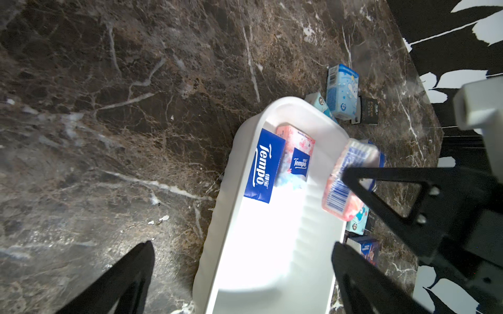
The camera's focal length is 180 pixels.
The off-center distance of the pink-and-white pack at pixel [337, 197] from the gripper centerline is 9 cm right.
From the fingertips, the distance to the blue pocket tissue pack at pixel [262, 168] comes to 10 cm.
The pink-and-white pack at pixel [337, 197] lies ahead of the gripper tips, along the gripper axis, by 7 cm.
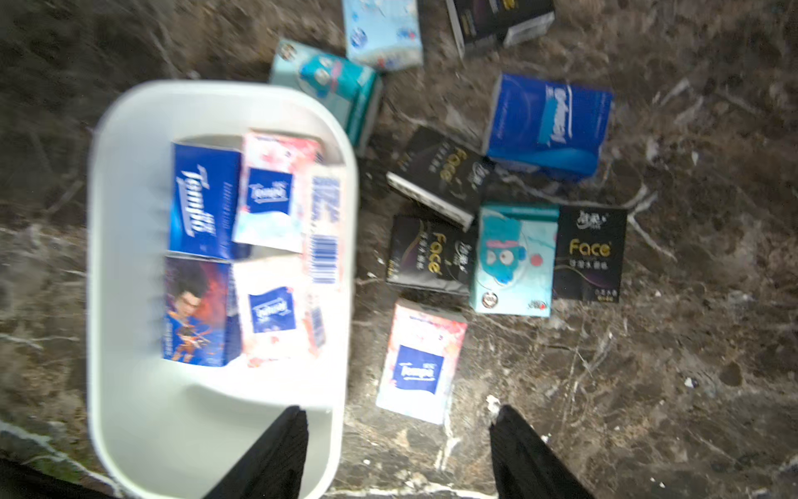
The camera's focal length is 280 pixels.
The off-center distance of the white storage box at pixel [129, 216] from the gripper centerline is 18 cm left.
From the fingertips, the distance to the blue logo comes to 11 cm.
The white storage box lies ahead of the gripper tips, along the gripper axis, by 11 cm.
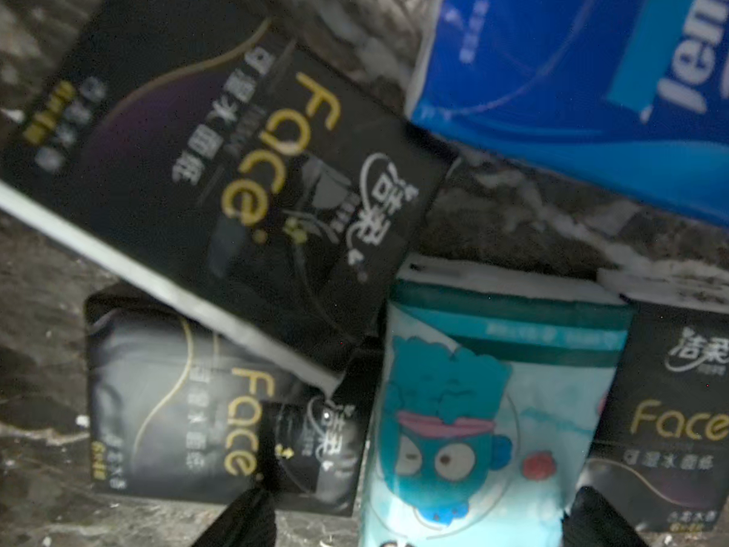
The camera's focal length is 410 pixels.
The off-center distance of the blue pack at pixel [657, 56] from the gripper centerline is 4 cm right.
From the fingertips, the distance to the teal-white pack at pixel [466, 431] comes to 2 cm.
